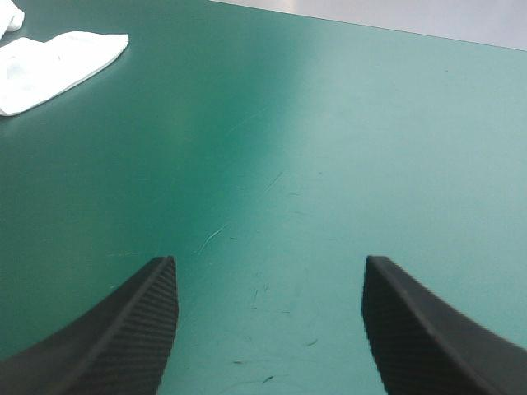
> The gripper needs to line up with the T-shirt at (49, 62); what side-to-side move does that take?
Left 240 mm.
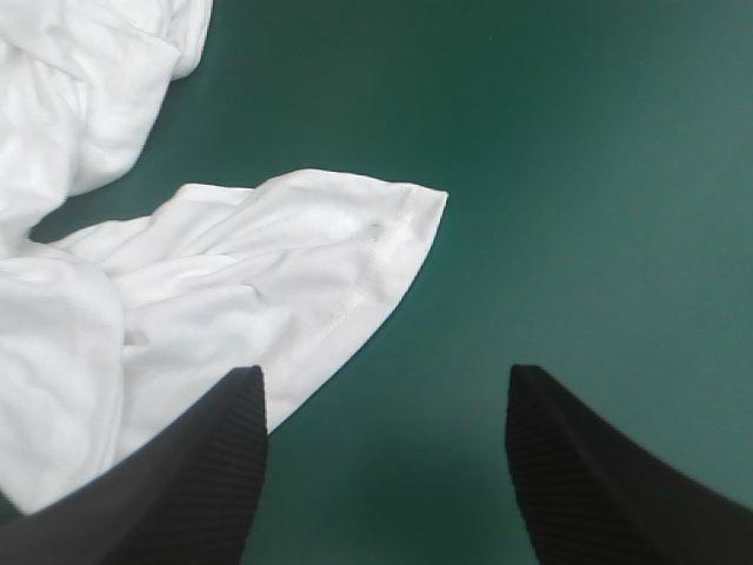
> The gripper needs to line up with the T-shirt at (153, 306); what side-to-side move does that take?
Left 101 mm.
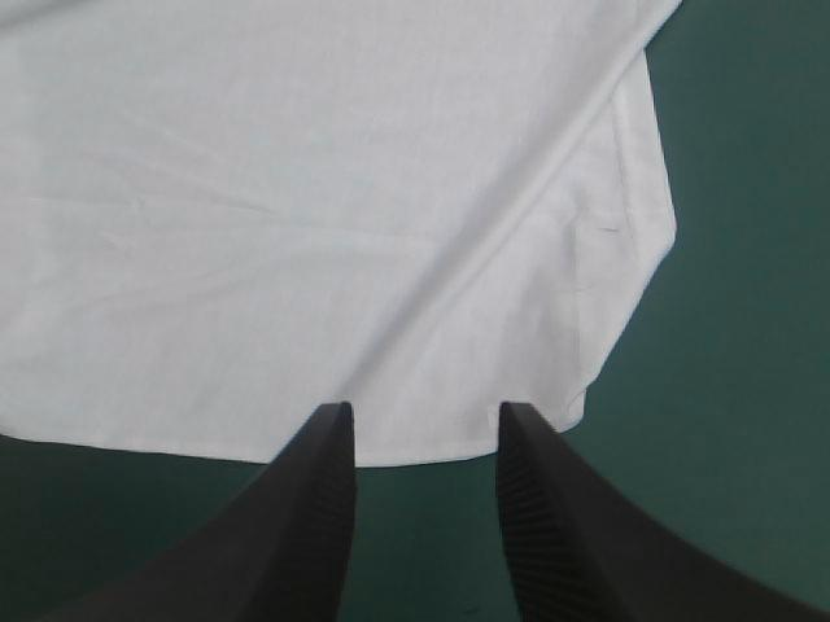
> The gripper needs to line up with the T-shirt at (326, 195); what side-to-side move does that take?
Left 52 mm.
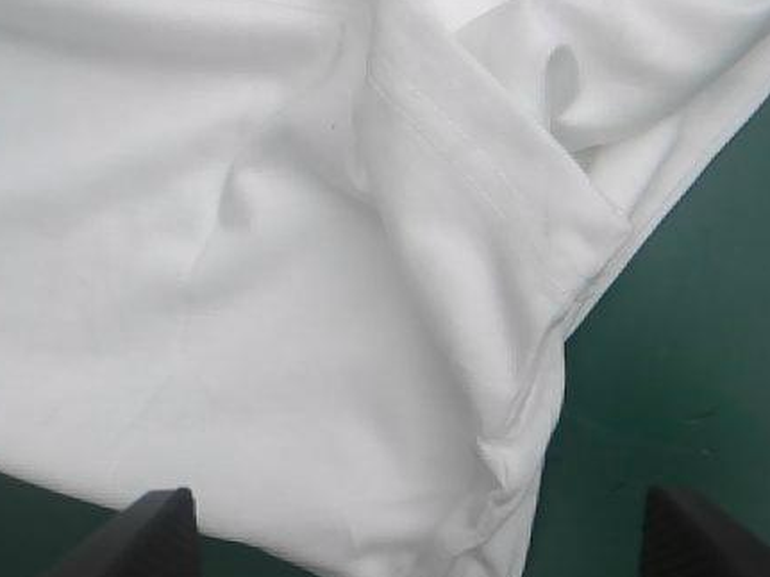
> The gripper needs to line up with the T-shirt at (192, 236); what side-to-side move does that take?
Left 70 mm.
